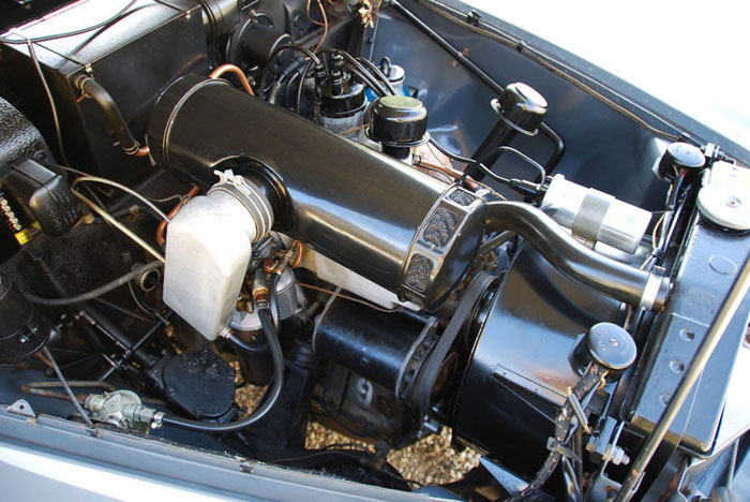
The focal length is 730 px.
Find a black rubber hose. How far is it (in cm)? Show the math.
Location: (578, 255)
Edge pixels: (488, 206), (663, 303)
Apparent span = sqrt((663 - 488)^2 + (303 - 206)^2) = 200 px
True span: about 24.0 cm
Depth = focal length * true span / apparent span = 730 * 24.0 / 200 = 87.6 cm
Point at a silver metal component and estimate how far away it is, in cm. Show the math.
Location: (213, 252)
Edge pixels: (190, 323), (239, 177)
Apparent span = sqrt((239 - 190)^2 + (323 - 177)^2) = 154 px
True span: about 18.4 cm
Depth = focal length * true span / apparent span = 730 * 18.4 / 154 = 87.2 cm
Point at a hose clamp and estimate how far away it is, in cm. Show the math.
Location: (246, 200)
Edge pixels: (220, 171), (270, 231)
Apparent span = sqrt((270 - 220)^2 + (231 - 171)^2) = 78 px
True span: about 9.5 cm
Depth = focal length * true span / apparent span = 730 * 9.5 / 78 = 88.9 cm
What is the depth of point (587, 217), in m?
0.955
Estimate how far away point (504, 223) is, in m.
0.938
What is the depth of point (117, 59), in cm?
98.8
